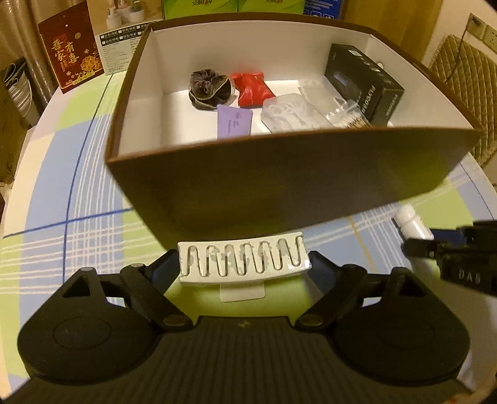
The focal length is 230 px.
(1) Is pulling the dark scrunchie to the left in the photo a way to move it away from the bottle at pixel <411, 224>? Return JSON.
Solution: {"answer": "yes"}
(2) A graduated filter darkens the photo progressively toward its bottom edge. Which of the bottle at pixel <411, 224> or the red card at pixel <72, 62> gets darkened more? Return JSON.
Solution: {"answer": "the bottle"}
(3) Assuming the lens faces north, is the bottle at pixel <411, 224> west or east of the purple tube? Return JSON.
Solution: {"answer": "east"}
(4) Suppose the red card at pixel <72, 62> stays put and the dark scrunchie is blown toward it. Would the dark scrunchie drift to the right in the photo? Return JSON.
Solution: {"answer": "no"}
